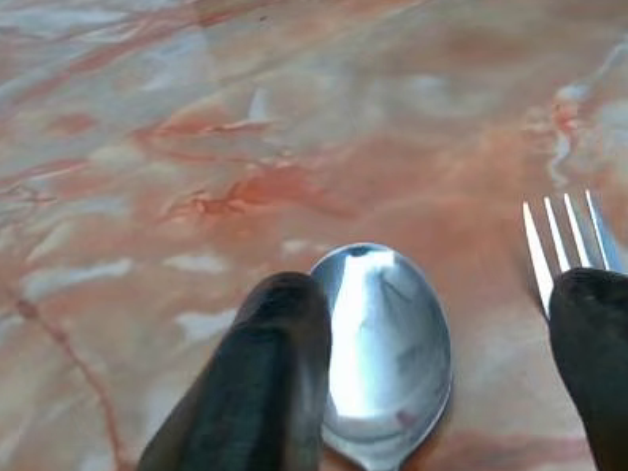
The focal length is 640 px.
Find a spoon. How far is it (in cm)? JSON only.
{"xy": [390, 368], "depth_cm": 14.7}
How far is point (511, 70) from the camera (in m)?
0.266
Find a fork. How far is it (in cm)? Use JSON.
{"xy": [605, 256], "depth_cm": 17.3}
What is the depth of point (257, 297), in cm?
9.3
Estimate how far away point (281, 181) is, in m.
0.224
